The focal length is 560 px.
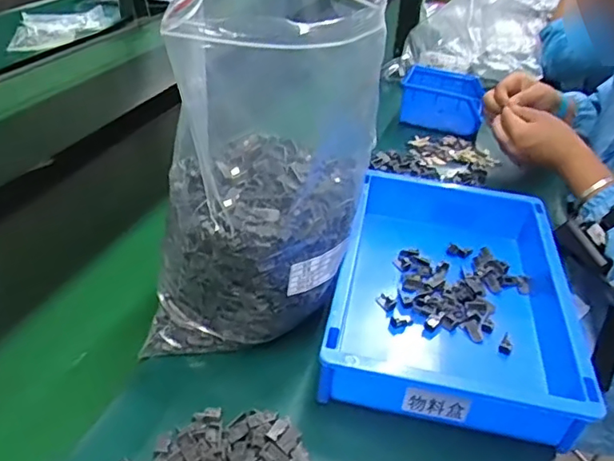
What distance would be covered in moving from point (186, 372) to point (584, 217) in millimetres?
504

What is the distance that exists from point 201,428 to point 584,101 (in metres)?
0.757

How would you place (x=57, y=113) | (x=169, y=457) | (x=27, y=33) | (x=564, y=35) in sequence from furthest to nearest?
(x=27, y=33) → (x=564, y=35) → (x=57, y=113) → (x=169, y=457)

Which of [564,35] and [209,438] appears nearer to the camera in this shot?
[209,438]

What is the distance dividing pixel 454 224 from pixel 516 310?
132mm

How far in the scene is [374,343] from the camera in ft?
1.726

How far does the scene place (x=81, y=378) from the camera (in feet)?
1.581

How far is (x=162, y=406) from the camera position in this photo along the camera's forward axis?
0.457 meters

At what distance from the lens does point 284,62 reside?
0.494 m

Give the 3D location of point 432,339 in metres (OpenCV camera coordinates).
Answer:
(0.117, 0.101, 0.524)

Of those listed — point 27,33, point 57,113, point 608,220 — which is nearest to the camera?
point 608,220

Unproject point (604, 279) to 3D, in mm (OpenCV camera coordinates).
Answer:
(347, 57, 656)

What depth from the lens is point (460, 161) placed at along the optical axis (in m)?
0.868

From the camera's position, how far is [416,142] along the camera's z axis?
0.903 meters

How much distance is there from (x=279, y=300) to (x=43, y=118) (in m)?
0.669

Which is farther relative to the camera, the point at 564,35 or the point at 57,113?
the point at 564,35

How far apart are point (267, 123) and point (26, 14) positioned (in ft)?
3.720

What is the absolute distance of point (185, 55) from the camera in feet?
1.162

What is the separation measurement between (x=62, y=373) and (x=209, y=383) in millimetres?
128

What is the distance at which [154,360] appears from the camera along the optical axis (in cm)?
49.4

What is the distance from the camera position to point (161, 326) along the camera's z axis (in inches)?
19.77

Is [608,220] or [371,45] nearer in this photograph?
[371,45]

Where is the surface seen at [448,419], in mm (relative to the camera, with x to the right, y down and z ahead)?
(113, 151, 450)
